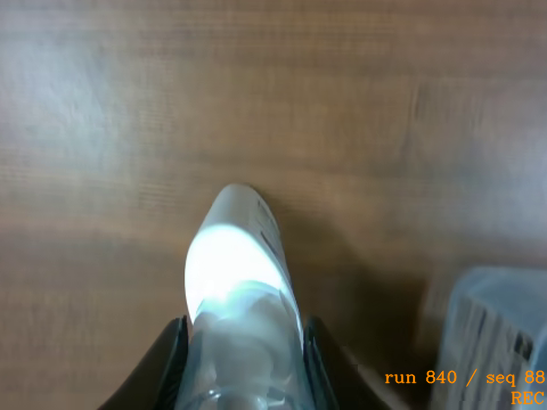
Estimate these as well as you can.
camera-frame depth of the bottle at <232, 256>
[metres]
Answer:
It's about 0.095 m away.
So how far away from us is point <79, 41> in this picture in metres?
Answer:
I'd say 0.182 m.
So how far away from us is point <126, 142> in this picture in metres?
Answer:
The depth is 0.192 m.
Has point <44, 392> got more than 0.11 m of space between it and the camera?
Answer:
Yes
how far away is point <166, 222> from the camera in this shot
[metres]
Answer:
Roughly 0.200 m.
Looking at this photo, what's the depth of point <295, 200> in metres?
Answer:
I'd say 0.205 m.
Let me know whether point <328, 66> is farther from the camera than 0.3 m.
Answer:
No
